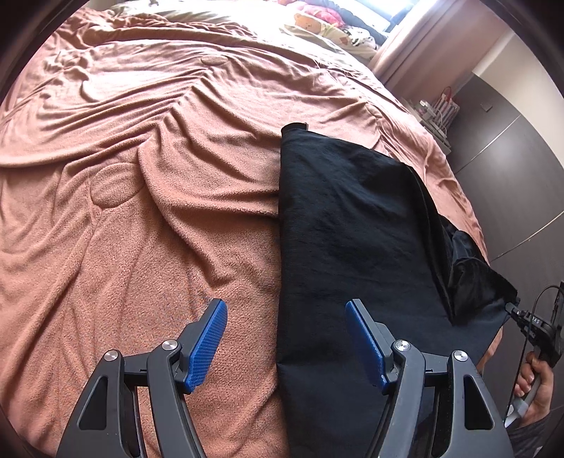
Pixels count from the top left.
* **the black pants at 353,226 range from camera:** 18.5 centimetres.
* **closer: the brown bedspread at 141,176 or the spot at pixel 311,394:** The spot at pixel 311,394.
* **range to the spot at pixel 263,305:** 15.8 centimetres.
